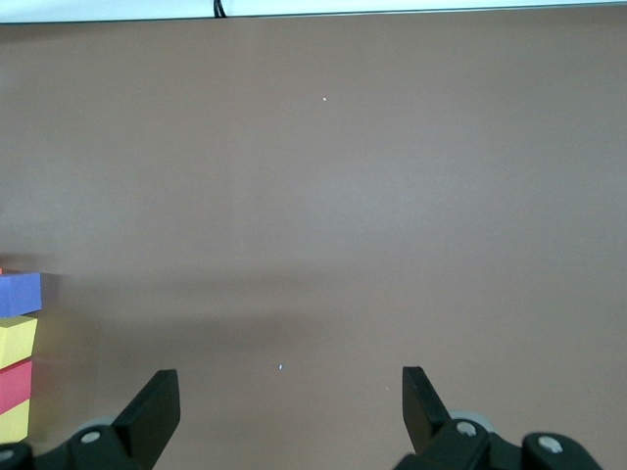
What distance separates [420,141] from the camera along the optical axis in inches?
23.32

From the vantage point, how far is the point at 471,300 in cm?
59.5

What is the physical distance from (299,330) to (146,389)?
48.1 cm

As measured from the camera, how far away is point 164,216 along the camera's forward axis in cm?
60.3

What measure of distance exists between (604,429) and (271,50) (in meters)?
0.796

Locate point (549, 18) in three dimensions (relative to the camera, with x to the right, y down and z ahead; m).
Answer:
(0.363, -0.340, 0.585)

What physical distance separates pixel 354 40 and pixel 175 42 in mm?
283

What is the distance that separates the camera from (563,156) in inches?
23.14

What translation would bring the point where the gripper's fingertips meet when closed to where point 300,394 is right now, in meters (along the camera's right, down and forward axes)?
(-0.014, 0.192, 0.439)

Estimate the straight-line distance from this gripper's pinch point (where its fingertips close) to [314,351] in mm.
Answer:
454

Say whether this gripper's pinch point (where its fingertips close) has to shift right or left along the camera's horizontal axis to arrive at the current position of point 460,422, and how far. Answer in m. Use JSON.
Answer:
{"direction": "right", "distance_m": 0.053}

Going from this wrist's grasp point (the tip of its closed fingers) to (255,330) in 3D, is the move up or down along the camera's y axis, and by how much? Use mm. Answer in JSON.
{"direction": "down", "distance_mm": 90}

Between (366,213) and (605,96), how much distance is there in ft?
1.359

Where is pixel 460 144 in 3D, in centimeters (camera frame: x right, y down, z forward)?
(22.7, -14.4, 59.1)

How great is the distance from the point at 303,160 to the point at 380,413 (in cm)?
42.1

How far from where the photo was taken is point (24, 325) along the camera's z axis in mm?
585

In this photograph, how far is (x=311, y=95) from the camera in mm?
595

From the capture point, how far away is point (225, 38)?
1.957ft

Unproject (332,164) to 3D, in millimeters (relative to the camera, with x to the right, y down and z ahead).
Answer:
(26, -114, 596)

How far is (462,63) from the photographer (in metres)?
0.589

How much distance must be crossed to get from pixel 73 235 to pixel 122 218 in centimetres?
8.5

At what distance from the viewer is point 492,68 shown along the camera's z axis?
0.588 meters
